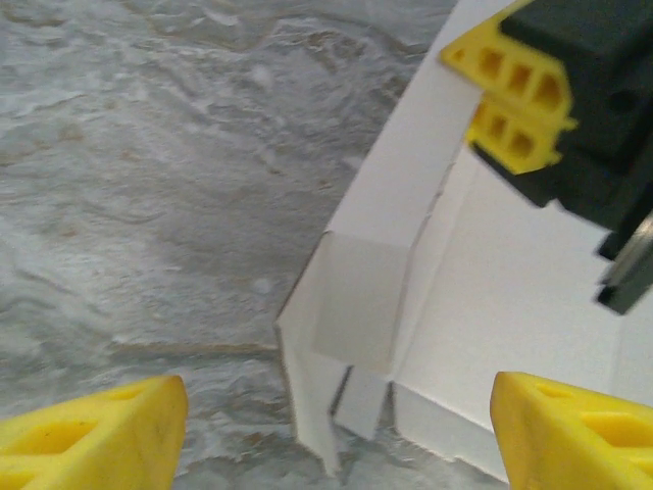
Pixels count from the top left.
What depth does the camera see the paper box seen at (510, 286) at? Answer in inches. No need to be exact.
About 10 in.

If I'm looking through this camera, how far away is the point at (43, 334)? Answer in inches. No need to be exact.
About 8 in.

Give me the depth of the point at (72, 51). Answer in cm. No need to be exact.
About 29 cm.

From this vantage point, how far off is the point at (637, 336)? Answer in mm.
About 253 mm.

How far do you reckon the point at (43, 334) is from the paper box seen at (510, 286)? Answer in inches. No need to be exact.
About 11 in.

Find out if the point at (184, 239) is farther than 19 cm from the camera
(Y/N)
Y.

